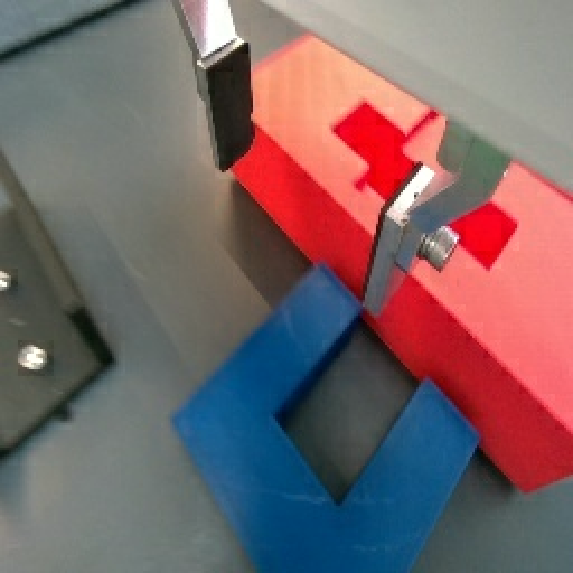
What's the distance between pixel (86, 377) and pixel (482, 211) (cm)? Answer in a sentence. -> From pixel (86, 377) to pixel (482, 211) it is 22.6 cm.
What's the distance between pixel (278, 359) and pixel (23, 32) (cm)? Answer in a sentence. -> From pixel (278, 359) to pixel (23, 32) it is 33.7 cm.
What's the distance between pixel (133, 21) and pixel (106, 513) (cm)? Answer in a sentence. -> From pixel (133, 21) to pixel (106, 513) it is 34.1 cm.
What's the distance to pixel (23, 32) from the camera position (cm)? Answer in a sentence. -> From where the picture was taken, pixel (23, 32) is about 31.3 cm away.
Check whether the distance from the camera to pixel (86, 377) is below 7.5 cm. Write 1 for yes and 0 for no. -> 0
Pixel (133, 21) or pixel (106, 513), which one's closer? Answer in a sentence. -> When pixel (106, 513) and pixel (133, 21) are compared by distance to the camera, the closer is pixel (106, 513).
Identify the one closer to the camera: pixel (354, 79) or pixel (482, 211). Answer in a sentence. -> Between pixel (482, 211) and pixel (354, 79), the nearer to the camera turns out to be pixel (482, 211).
